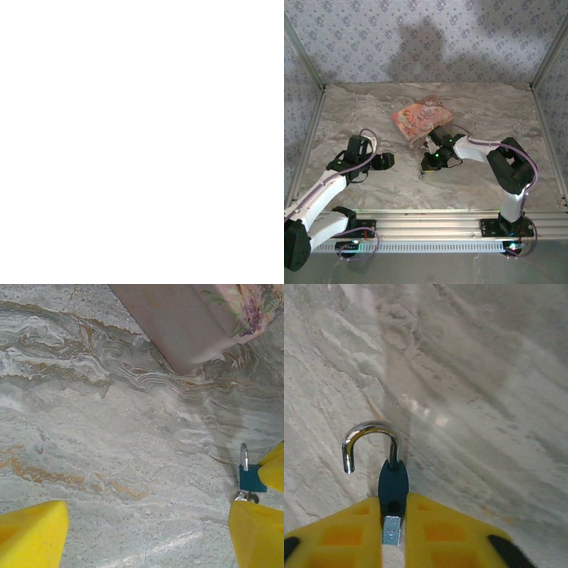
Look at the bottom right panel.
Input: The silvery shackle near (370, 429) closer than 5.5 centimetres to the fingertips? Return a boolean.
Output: True
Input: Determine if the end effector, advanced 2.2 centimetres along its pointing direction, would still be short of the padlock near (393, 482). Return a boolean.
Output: False
